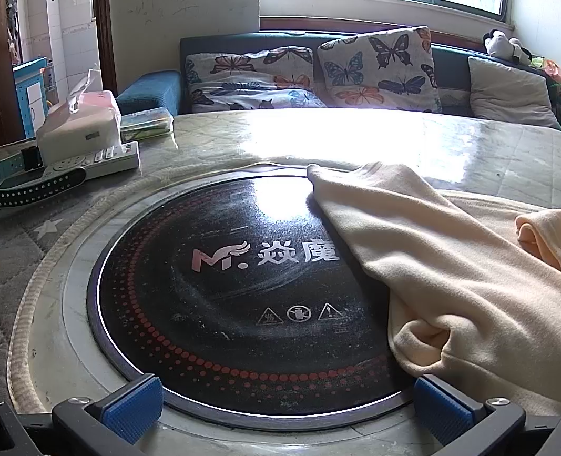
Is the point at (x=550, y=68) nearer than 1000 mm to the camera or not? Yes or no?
no
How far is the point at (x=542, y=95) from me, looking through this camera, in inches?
around 74.9 in
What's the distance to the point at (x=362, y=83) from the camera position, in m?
around 1.813 m
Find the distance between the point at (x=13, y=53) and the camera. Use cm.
around 280.4 cm
